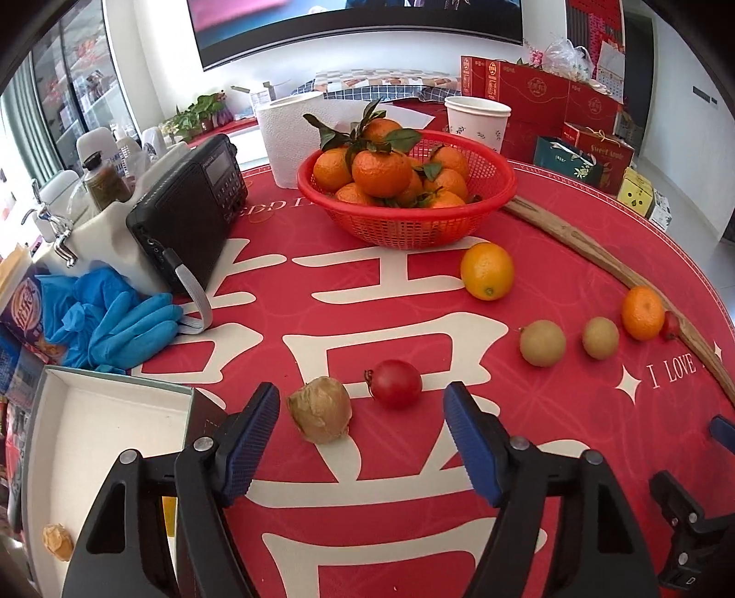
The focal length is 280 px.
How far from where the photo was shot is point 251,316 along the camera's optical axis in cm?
17.7

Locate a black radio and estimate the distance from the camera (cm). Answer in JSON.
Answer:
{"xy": [189, 216], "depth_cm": 17.2}

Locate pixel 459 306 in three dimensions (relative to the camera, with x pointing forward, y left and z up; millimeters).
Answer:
(164, -60, 5)

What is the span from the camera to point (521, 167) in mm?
279

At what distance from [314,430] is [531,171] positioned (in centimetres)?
36.3

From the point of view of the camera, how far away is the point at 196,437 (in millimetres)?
102

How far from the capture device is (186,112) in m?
1.14

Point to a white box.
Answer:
(115, 384)

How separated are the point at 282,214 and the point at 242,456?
23.0cm

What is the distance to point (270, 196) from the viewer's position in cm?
27.9

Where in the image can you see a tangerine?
(643, 313)

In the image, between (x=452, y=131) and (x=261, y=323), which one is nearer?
(x=261, y=323)

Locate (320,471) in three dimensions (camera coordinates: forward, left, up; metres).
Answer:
(0.116, 0.018, -0.073)

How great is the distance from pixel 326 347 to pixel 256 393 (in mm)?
66

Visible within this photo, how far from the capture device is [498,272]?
0.14m

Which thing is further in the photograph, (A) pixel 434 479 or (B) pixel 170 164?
(B) pixel 170 164

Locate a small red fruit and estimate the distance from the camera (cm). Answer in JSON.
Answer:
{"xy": [396, 384], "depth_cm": 12.1}

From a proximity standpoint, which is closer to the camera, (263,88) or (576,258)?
(576,258)

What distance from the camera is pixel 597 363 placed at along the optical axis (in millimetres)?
126

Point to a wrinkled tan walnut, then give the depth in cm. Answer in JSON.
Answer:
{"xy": [320, 416], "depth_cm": 11.1}

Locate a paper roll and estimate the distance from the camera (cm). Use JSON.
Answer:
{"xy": [287, 134], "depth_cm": 23.1}

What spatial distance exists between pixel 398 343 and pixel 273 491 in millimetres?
102

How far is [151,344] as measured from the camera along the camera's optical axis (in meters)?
0.15
